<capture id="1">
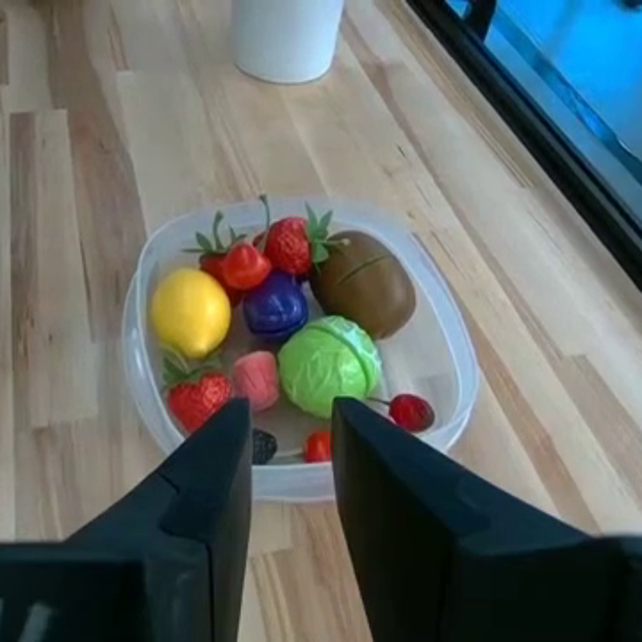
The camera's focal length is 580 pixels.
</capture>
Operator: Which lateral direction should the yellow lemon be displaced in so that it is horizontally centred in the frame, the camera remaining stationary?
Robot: right
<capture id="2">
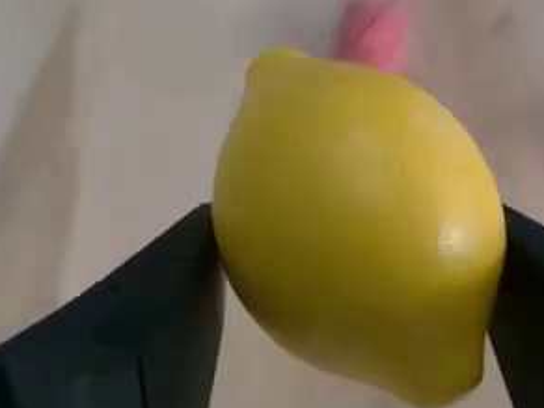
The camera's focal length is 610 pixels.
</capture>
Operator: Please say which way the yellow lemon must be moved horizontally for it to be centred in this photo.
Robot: left
